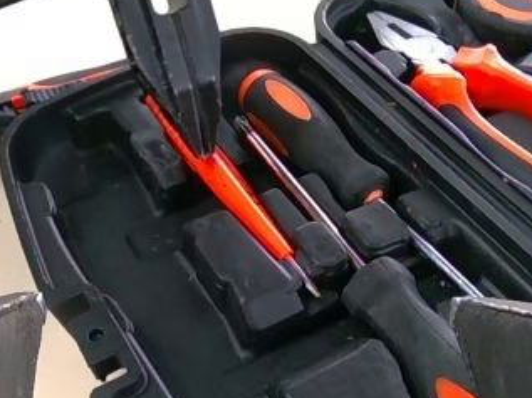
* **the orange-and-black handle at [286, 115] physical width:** 2.1 centimeters
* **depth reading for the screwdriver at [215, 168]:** 23.7 centimeters
